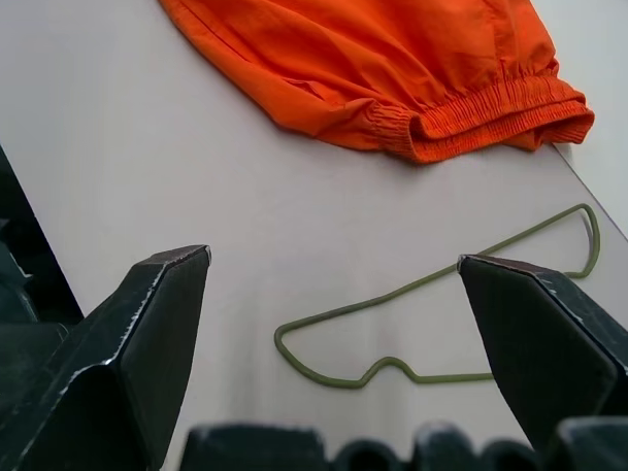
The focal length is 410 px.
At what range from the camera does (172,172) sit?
0.782 ft

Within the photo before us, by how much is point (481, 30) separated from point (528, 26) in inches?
1.74

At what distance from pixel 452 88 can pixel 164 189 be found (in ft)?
0.683

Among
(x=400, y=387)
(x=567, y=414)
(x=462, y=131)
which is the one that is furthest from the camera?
(x=462, y=131)

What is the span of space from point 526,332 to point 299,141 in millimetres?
217

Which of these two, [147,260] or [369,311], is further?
[369,311]

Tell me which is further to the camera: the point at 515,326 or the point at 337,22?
the point at 337,22

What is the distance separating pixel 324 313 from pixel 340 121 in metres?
0.127

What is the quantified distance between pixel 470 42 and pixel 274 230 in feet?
0.633

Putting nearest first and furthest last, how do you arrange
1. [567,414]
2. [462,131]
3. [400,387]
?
1. [567,414]
2. [400,387]
3. [462,131]

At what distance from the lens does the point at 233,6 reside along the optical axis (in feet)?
0.920

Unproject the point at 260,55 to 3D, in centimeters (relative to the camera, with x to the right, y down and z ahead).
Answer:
(-3.7, -12.5, 28.0)

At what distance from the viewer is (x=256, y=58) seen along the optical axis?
11.04 inches

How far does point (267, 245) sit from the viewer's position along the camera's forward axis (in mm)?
229

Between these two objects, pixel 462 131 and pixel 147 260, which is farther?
pixel 462 131

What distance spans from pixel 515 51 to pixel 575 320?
28.6 cm

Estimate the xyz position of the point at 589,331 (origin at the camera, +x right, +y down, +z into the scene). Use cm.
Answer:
(4.2, 1.5, 6.2)

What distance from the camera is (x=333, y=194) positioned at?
10.08 inches

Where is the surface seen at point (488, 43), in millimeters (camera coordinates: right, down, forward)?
(122, -135, 285)

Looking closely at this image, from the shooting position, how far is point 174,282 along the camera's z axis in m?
0.075

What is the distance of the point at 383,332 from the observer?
8.64 inches

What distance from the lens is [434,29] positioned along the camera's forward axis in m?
0.289

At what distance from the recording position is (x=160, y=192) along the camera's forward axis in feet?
0.759
